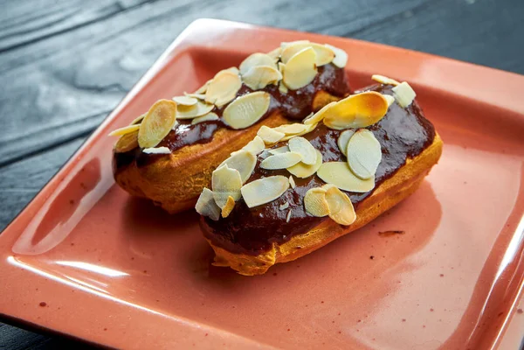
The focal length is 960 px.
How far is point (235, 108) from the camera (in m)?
0.354
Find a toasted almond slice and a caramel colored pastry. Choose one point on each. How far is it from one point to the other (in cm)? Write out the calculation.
Toasted almond slice: at (356, 111), depth ≈ 33.4 cm
Caramel colored pastry: at (318, 178), depth ≈ 32.0 cm
Difference in the image plane ≈ 2.7 cm
Depth difference = 33.4 − 32.0 = 1.4 cm
Straight-line distance = √(difference in the image plane² + depth difference²) = √(2.7² + 1.4²) = 3.0 cm
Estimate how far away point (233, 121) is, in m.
0.354
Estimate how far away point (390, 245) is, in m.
0.346
